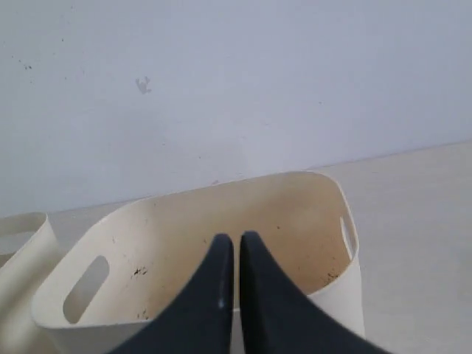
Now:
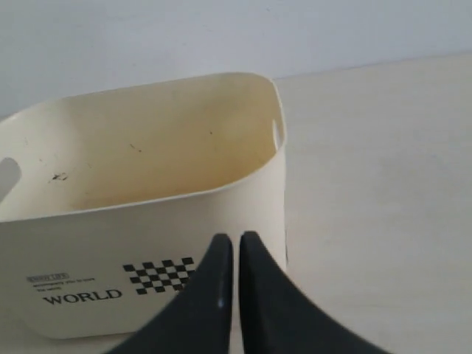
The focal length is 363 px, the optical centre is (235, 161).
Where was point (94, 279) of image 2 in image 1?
out of view
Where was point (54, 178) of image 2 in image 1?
[135, 272]
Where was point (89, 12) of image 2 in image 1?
[164, 115]
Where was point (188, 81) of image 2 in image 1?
[256, 181]
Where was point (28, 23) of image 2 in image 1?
[113, 127]
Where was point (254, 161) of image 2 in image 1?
[322, 255]
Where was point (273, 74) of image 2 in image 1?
[331, 158]
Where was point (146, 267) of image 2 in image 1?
out of view
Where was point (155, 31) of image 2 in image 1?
[220, 126]
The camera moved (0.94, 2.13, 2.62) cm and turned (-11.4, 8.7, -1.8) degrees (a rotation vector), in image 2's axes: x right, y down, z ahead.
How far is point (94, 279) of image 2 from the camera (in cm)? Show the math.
Same point in image 1: out of view, so can't triangulate
Depth by eye ≈ 23.9 cm
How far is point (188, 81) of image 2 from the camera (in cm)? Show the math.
Same point in image 1: (256, 181)
Lens distortion: small
With the camera's turn undone = (256, 181) rotated by (11.4, -8.7, 1.8) degrees = (201, 108)
Parallax in y = 108 − 81 = 27 px
Pixels from centre = 108 − 161 = -53 px
Depth = (focal length × move down − pixels from centre × move ahead) / parallax = (363 × 2.13 − (-53) × 2.62) / 27 = (773.19 − (-138.86)) / 27 = 912.05 / 27 = 33.8 cm
